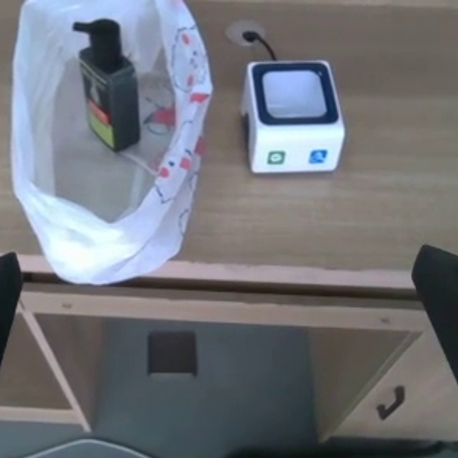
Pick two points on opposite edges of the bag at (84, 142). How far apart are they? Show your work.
True size ≈ 17.5 cm
Endpoints: (11, 142), (201, 142)
Apparent size = 201 - 11 = 190 px
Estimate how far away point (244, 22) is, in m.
0.712
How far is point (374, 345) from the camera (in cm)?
78.4
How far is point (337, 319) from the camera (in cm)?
60.2
